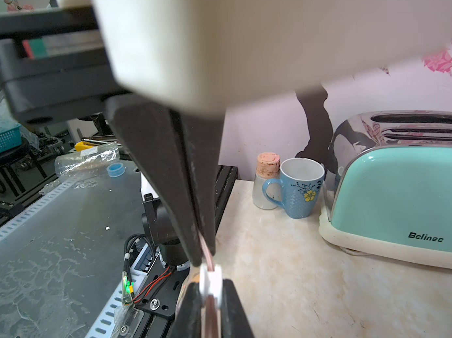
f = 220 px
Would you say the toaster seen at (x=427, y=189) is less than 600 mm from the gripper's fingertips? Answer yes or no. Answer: yes
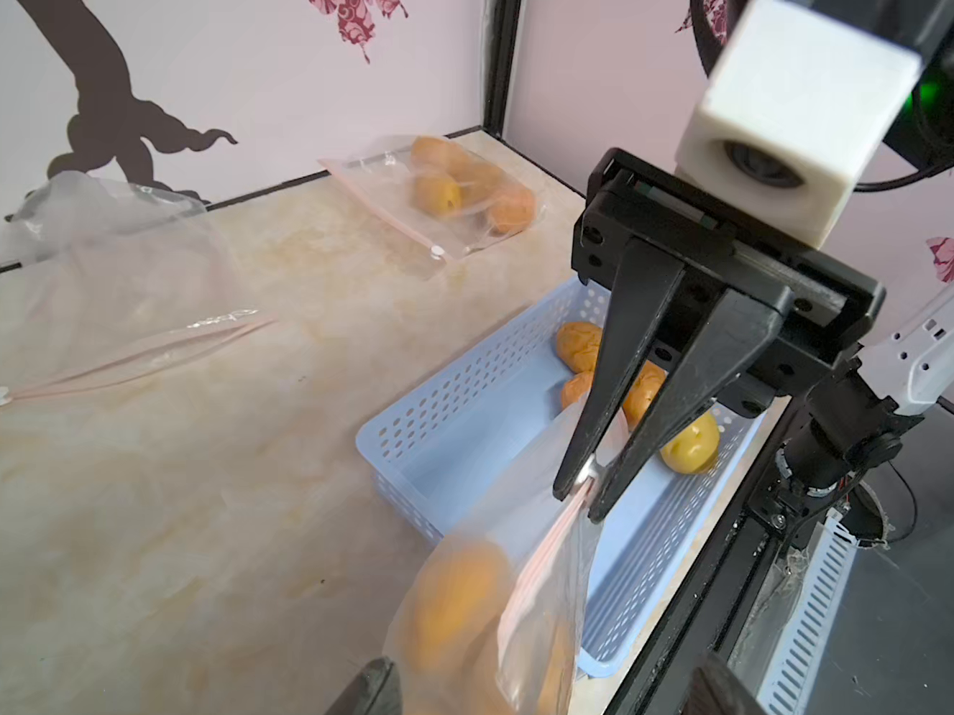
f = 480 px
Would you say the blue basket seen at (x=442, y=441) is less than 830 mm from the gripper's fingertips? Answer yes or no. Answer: yes
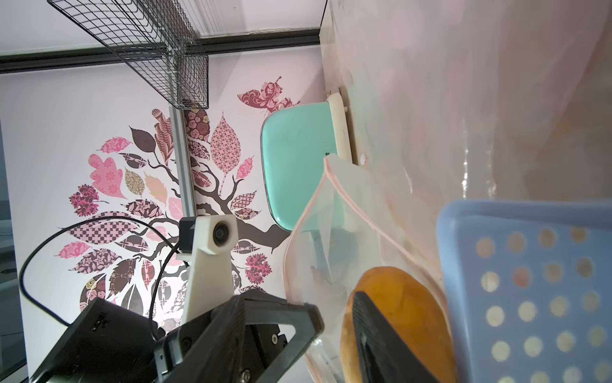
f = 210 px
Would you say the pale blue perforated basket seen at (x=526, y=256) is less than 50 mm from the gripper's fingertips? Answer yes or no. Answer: no
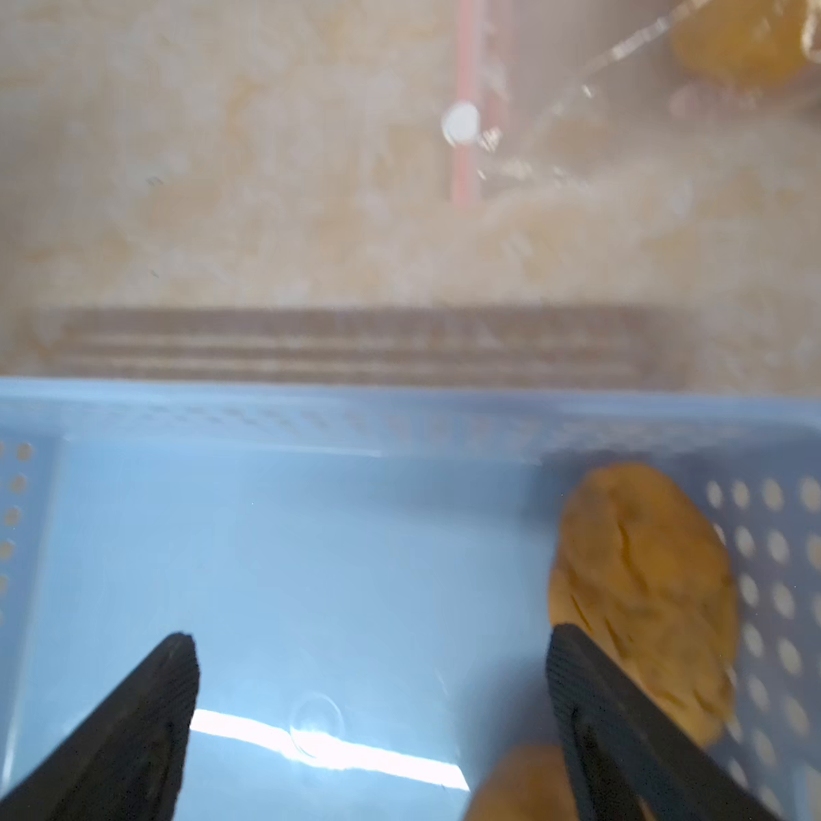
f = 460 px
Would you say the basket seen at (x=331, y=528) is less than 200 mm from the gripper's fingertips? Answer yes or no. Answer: yes
